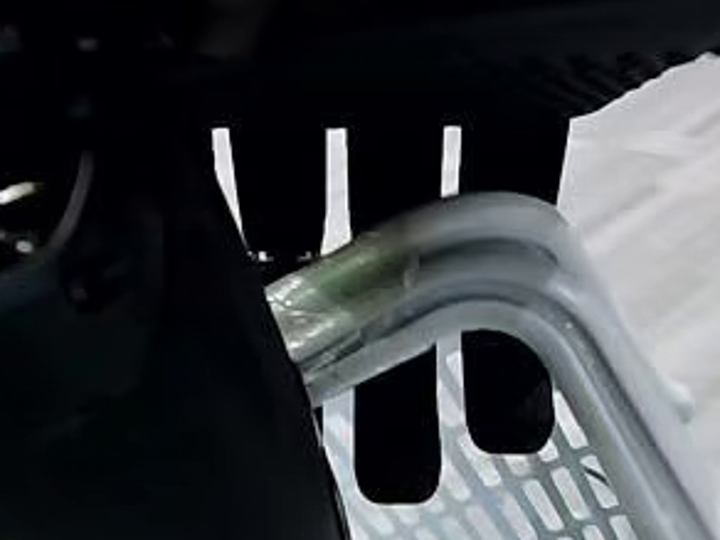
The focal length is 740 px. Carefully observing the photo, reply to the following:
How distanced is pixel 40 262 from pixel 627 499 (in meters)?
0.088

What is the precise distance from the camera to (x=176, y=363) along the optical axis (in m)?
0.056

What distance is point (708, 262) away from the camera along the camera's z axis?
3.782 feet

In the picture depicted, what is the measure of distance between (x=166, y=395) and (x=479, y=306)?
0.160ft

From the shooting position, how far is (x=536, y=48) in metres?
0.060

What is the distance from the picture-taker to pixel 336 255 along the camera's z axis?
96 millimetres

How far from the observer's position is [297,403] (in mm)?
68

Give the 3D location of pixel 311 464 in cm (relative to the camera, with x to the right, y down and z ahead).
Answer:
(-0.5, 1.9, 7.2)

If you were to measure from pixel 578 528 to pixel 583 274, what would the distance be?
0.809 feet

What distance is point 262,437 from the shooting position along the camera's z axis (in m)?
0.063

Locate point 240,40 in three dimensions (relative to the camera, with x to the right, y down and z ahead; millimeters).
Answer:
(-9, -17, 56)

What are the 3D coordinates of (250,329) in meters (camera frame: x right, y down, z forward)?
(-0.009, 0.005, 0.061)

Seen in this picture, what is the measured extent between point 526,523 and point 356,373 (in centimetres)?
25.2

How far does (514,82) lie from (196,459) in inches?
1.68

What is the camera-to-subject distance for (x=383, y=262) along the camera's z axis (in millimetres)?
93

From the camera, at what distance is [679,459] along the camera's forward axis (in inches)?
4.07

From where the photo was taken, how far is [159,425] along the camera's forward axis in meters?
0.057

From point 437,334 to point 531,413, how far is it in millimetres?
38
